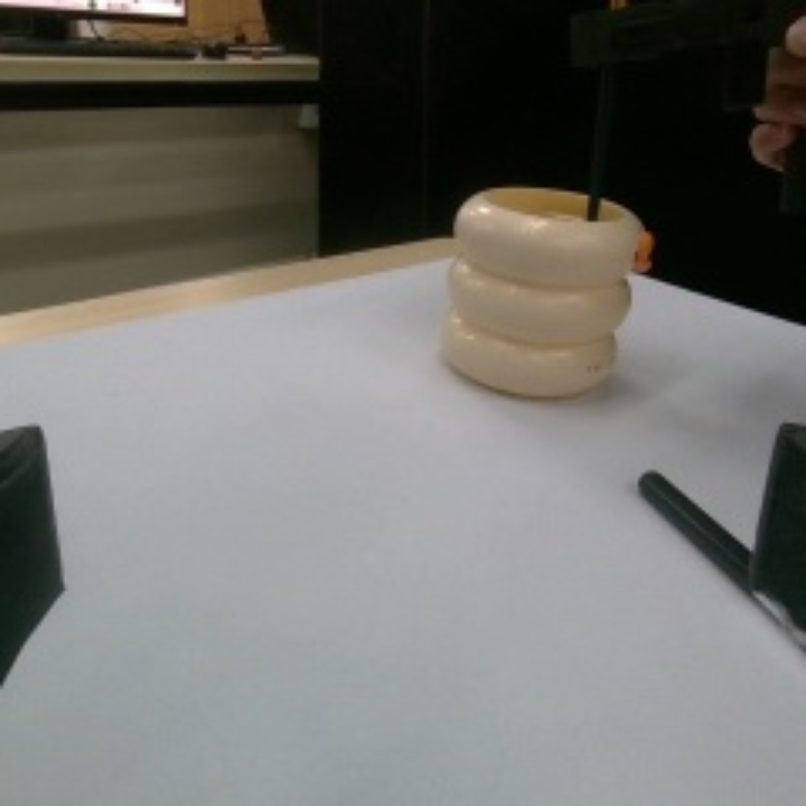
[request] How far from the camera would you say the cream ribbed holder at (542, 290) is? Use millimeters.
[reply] 378 millimeters
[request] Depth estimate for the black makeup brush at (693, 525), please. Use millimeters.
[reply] 300 millimeters
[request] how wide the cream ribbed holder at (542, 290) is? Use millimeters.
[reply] 97 millimeters
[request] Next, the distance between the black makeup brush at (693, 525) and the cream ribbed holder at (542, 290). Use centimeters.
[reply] 14.0 centimeters
